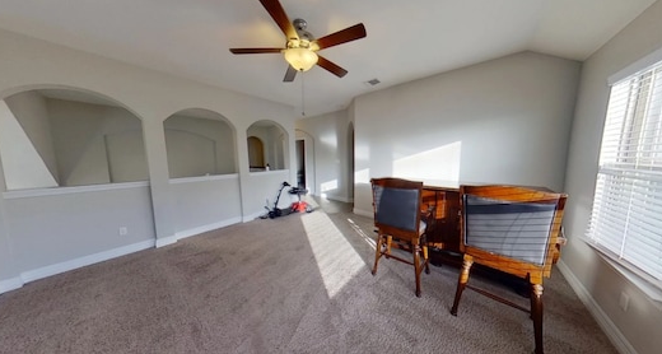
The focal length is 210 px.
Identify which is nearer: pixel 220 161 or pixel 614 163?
pixel 614 163

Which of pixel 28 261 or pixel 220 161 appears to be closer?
pixel 28 261

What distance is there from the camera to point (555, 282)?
223 centimetres

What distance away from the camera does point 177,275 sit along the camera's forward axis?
2.40 metres

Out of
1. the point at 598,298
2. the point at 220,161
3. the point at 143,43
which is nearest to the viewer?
the point at 598,298

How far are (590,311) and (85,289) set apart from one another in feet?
15.0

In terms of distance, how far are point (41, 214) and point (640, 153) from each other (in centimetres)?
541

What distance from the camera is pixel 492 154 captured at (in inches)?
119

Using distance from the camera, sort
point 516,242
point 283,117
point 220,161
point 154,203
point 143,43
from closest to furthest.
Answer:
point 516,242
point 143,43
point 154,203
point 283,117
point 220,161

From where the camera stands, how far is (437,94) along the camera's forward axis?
3351 mm

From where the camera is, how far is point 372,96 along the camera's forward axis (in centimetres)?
406

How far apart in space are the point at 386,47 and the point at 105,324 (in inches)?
145

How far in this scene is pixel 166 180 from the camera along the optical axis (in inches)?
122

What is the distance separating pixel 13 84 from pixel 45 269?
195 cm

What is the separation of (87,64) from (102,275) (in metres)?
2.37

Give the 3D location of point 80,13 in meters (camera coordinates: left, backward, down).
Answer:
(2.11, -1.70, -1.39)

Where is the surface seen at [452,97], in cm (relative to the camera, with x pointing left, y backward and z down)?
(-186, -322, -125)

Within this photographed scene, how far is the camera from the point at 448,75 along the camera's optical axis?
3215 mm

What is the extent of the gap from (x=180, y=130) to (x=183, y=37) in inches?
153

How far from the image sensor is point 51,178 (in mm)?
3638

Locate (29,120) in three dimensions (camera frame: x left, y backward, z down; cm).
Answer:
(460, -318, -89)

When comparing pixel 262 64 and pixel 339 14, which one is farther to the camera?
pixel 262 64

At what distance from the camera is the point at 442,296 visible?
2.04 metres
